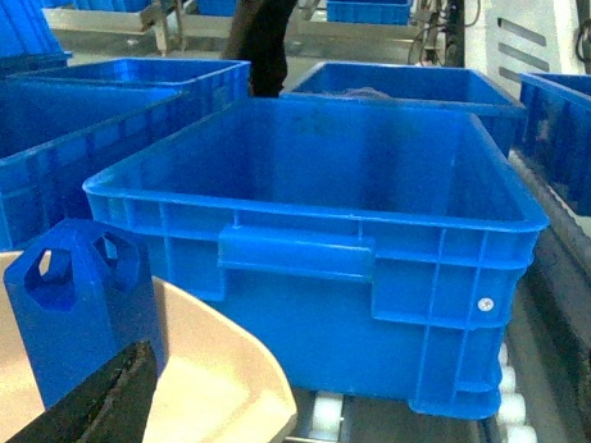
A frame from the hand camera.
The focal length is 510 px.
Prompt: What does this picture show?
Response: It shows several empty-looking blue plastic bins, with a pale board and a hollow blue piece in front of them at the lower left.

Prompt: Tell me the distance from the camera to the spot at pixel (428, 277). Measure in m.
Response: 0.336m

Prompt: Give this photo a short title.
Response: Blue bins over white rollers

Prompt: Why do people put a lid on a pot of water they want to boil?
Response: The lid keeps heat in, so the water boils sooner.

Prompt: Please give distance of the white rollers seen at (513, 420) from the spot at pixel (489, 246). Measure in m.
Response: 0.163m

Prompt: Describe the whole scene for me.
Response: A large open blue bin sits in the middle, with more blue bins beside and behind it. Small white rollers can be seen below and to the right of it. At the lower left there is a pale, round-edged board with a hollow blue piece on it, and a dark shape at the bottom edge.

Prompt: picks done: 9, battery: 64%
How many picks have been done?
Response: 9 picks

Prompt: Are the camera and the white rollers seen at (513, 420) more than 0.28m apart? Reply YES or NO.
Response: YES

